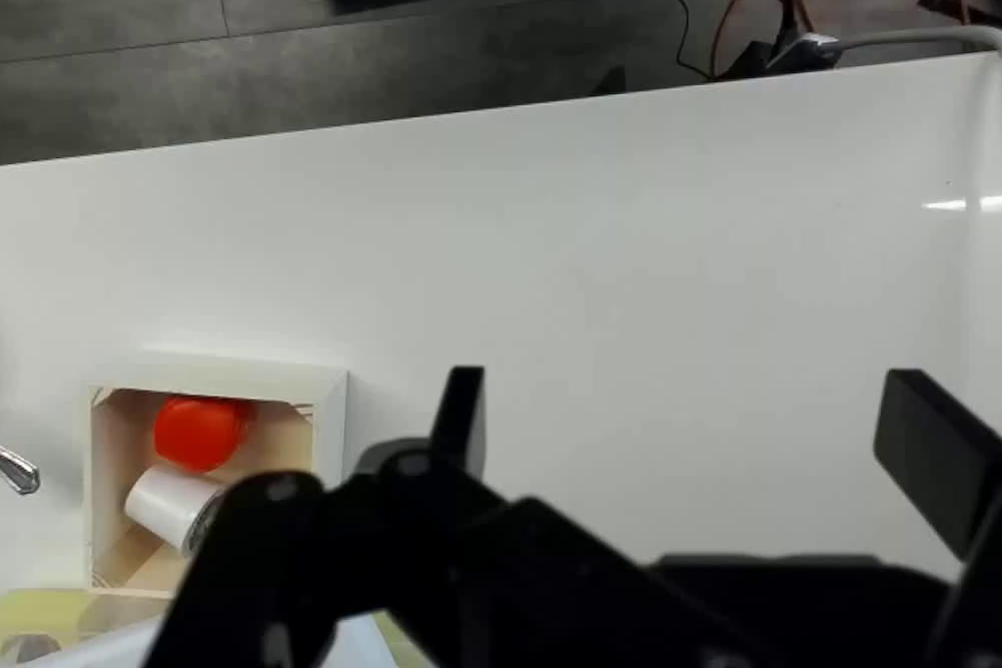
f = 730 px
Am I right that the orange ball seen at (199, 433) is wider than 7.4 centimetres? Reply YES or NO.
NO

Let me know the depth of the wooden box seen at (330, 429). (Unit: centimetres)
Depth: 43.6 centimetres.

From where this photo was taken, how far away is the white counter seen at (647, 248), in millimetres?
The depth is 461 millimetres.

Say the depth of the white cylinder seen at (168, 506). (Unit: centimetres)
Estimated at 44.3 centimetres.

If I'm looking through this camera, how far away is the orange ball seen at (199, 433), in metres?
Its depth is about 0.430 metres.

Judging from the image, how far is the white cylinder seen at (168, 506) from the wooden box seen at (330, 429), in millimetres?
Close to 111 millimetres.

